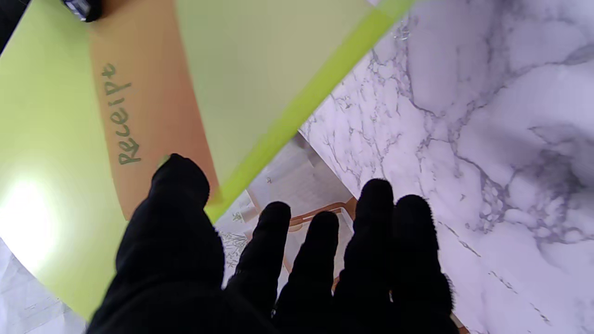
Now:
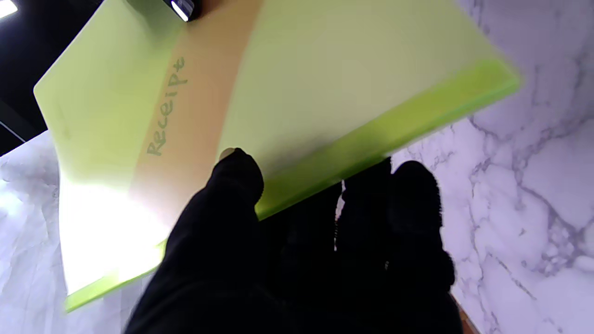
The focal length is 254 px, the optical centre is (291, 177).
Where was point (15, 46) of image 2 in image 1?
out of view
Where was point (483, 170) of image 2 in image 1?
[426, 145]
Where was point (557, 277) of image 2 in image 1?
[493, 232]
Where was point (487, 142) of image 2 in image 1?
[427, 120]
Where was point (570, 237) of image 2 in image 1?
[499, 195]
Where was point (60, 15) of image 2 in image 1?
out of view
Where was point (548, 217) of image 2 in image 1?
[480, 180]
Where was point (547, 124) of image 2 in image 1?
[470, 97]
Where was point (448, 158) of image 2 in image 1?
[397, 139]
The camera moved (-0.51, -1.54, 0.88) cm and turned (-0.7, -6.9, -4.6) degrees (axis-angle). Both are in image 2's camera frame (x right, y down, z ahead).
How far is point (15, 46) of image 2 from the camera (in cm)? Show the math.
Match in image 1: out of view, so can't triangulate
Estimated depth ~ 266.8 cm
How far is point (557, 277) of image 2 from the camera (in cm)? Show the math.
Match in image 1: (493, 232)
Lens distortion: too large to triangulate
Estimated depth ~ 19.3 cm
